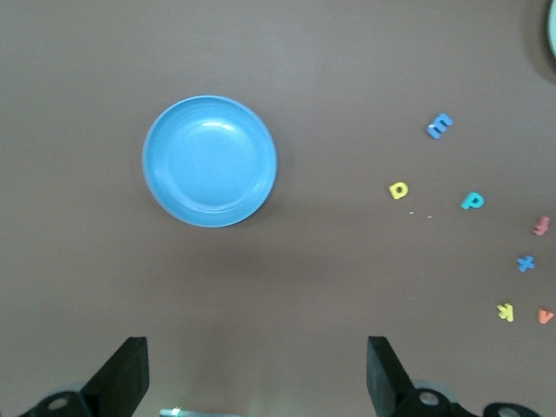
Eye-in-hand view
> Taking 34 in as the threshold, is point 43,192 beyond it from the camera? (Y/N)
N.
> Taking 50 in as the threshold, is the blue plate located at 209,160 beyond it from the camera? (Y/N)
N.
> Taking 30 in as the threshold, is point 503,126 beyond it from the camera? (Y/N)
N.
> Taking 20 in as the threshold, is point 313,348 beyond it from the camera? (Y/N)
Y.
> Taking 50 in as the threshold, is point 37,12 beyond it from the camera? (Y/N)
N.
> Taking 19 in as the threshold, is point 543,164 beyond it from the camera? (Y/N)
Y.
